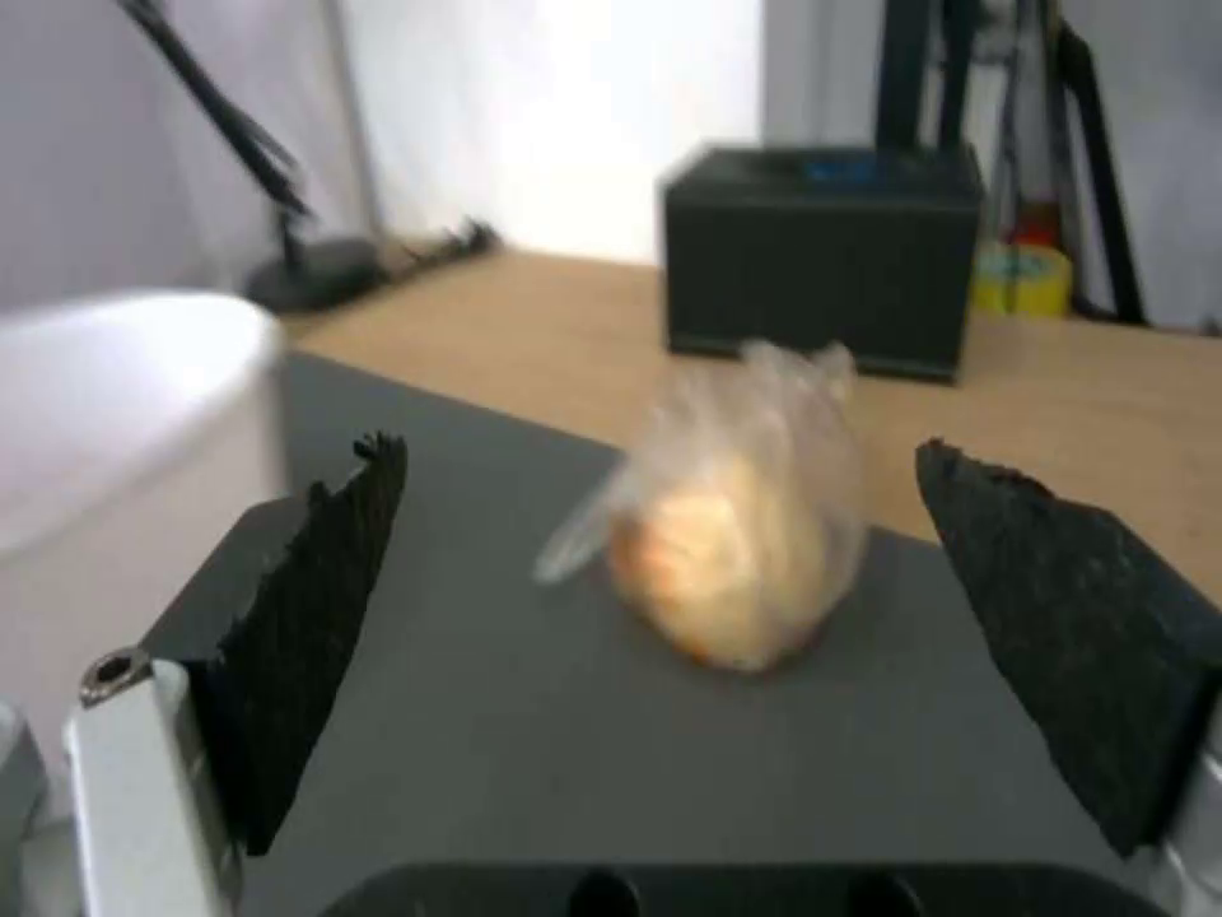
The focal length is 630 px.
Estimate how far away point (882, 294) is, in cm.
40.1
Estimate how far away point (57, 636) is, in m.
0.203
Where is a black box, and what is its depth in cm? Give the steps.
Position in the image: (820, 255)
Edges: (662, 232), (972, 267)
Size in pixels = sqrt((972 - 662)^2 + (267 - 232)^2) = 312 px
Real size ≈ 19.5 cm
Distance from the camera = focal length * real size / size in pixels = 630 * 19.5 / 312 = 39.4 cm
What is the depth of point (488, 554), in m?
0.331
